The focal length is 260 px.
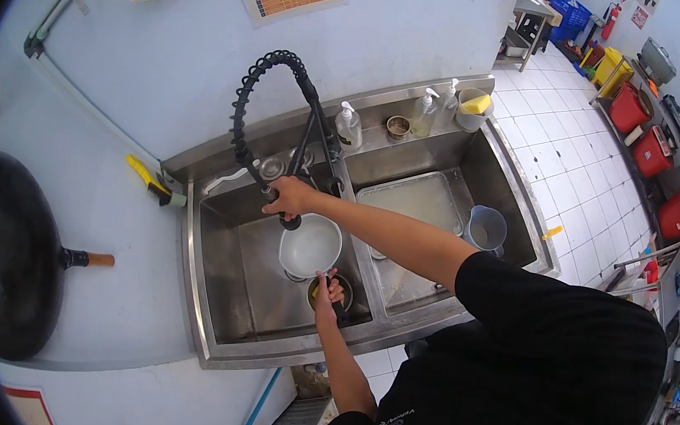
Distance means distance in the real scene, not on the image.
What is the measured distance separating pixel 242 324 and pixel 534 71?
3216 millimetres

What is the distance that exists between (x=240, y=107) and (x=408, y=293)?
2.844 feet

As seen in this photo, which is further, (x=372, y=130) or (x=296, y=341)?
(x=372, y=130)

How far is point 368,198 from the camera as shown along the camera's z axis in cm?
102.1

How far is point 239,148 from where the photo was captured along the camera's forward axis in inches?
15.02

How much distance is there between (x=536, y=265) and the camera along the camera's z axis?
0.61 meters

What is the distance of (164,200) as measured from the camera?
78.7 centimetres

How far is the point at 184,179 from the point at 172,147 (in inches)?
6.82

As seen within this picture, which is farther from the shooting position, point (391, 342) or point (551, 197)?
point (551, 197)

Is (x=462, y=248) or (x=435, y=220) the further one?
(x=435, y=220)

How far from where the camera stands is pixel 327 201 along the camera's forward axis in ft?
1.43

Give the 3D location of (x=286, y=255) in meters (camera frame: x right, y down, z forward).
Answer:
(-0.161, 0.131, 0.766)

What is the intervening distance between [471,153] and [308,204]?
30.29 inches

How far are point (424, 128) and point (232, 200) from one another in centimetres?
78.9

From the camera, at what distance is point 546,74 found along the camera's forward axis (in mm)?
1803

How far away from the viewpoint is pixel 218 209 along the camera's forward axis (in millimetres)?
971

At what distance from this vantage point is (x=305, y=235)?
0.80 meters

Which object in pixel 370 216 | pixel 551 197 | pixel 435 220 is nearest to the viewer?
pixel 370 216

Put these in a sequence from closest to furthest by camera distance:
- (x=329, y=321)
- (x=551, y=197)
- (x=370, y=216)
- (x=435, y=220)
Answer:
(x=370, y=216) → (x=329, y=321) → (x=435, y=220) → (x=551, y=197)

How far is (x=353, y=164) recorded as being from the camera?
2.868 ft

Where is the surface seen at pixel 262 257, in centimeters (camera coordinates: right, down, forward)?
(-37.8, 21.7, 120.4)

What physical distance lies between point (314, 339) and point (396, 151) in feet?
2.21

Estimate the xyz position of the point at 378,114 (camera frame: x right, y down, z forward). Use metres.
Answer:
(0.125, -0.327, 0.817)
